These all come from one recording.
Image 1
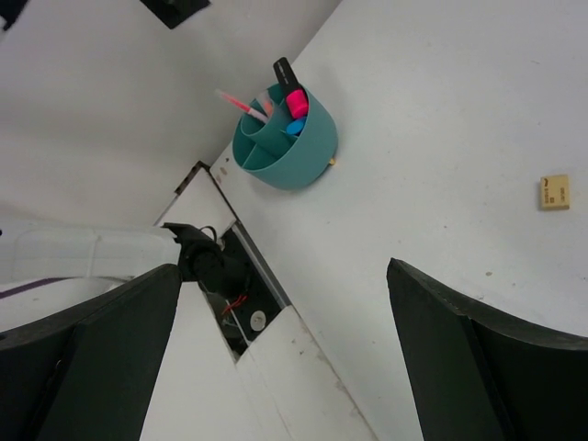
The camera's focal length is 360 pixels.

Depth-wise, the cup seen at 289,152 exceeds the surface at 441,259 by 7.2 centimeters.
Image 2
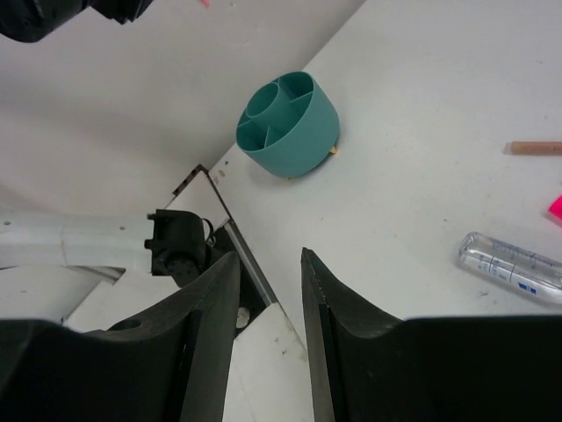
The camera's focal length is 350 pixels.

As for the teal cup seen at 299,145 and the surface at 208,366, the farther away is the teal cup seen at 299,145.
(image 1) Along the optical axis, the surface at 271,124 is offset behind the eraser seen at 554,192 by 14.3 centimeters.
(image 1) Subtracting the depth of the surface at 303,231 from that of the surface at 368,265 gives -8.5 centimeters.
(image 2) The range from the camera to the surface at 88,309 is 78.5 centimeters.
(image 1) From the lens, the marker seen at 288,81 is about 50.6 centimeters away.
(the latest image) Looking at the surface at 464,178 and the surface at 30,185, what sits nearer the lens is the surface at 464,178.
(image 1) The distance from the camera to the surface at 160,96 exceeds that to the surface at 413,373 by 54.6 centimeters.
